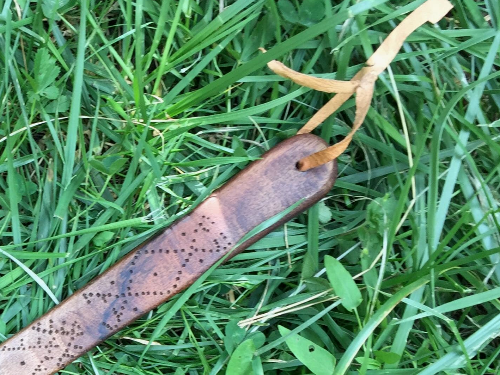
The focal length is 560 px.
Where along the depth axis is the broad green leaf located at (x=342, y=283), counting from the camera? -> 28.4 cm
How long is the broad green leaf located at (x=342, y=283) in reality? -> 3.0 cm
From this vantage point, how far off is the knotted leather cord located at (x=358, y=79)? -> 29.1 cm
